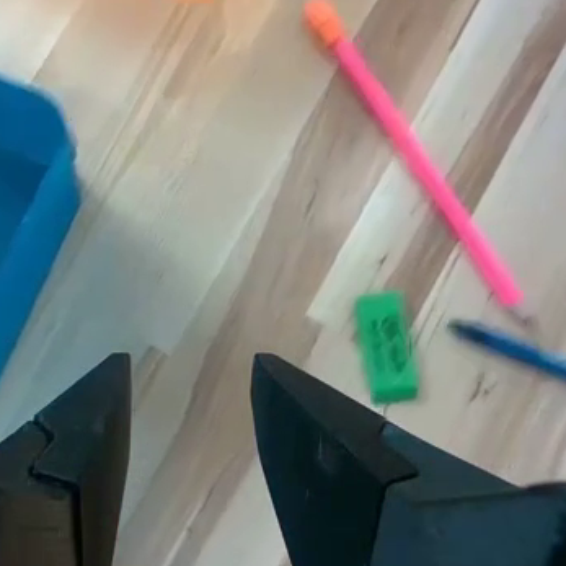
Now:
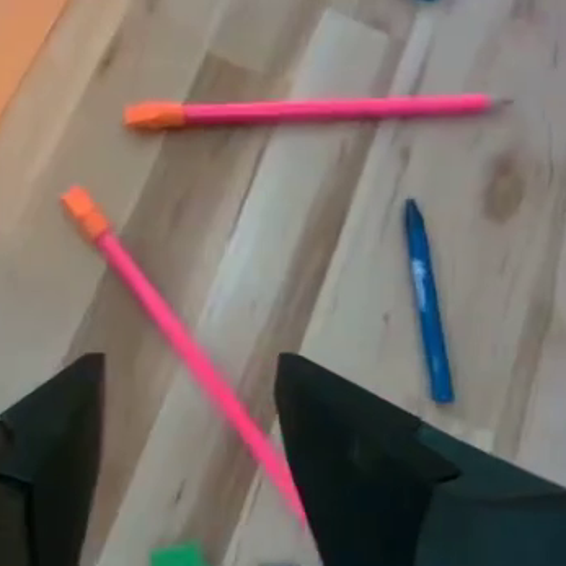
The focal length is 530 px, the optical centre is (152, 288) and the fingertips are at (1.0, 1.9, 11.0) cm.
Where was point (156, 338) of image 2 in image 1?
[375, 132]
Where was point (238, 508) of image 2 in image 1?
[436, 272]
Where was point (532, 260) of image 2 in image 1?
out of view
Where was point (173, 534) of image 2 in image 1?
[377, 286]
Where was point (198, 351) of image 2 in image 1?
[415, 143]
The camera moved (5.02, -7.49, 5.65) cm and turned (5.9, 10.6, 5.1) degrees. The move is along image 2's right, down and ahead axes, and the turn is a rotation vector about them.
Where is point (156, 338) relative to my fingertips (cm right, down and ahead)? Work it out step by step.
Match in image 1: (375, 132)
Lens distortion: small
Without the rotation = (375, 132) rotated by (-5.9, -10.6, -5.1) degrees = (252, 183)
Parallax in y = 183 − 338 = -155 px
Pixels from centre = 183 − 288 = -105 px
Depth = (focal length × move down − pixels from centre × move ahead) ÷ parallax = (530 × (-7.49) − (-105) × 5.65) ÷ (-155) = (-3969.7 − (-593.25)) ÷ (-155) = -3376.45 ÷ (-155) = 21.8 cm
Right of the camera = (x − centre x) × depth ÷ focal length = (156 − 152) × 21.8 ÷ 530 = 0.2 cm
Down from the camera = (y − centre y) × depth ÷ focal length = (338 − 288) × 21.8 ÷ 530 = 2.1 cm
Offset = (right, down, depth) − fingertips = (0.2, 2.1, 21.8) − (1.0, 1.9, 11.0) = (-0.8, 0.2, 10.8) cm
Would closing now pinch that exact spot? no
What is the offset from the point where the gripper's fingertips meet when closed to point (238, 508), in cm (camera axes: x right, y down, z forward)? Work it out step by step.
Match in image 1: (436, 272)
Lens distortion: small
Without the rotation = (436, 272) rotated by (-5.9, -10.6, -5.1) degrees = (320, 307)
Parallax in y = 307 − 508 = -201 px
Pixels from centre = 307 − 288 = 19 px
Depth = (focal length × move down − pixels from centre × move ahead) ÷ parallax = (530 × (-7.49) − 19 × 5.65) ÷ (-201) = (-3969.7 − 107.35) ÷ (-201) = -4077.05 ÷ (-201) = 20.3 cm
Right of the camera = (x − centre x) × depth ÷ focal length = (238 − 152) × 20.3 ÷ 530 = 3.3 cm
Down from the camera = (y − centre y) × depth ÷ focal length = (508 − 288) × 20.3 ÷ 530 = 8.4 cm
Offset = (right, down, depth) − fingertips = (3.3, 8.4, 20.3) − (1.0, 1.9, 11.0) = (2.3, 6.5, 9.3) cm
Would closing now pinch that exact spot? no
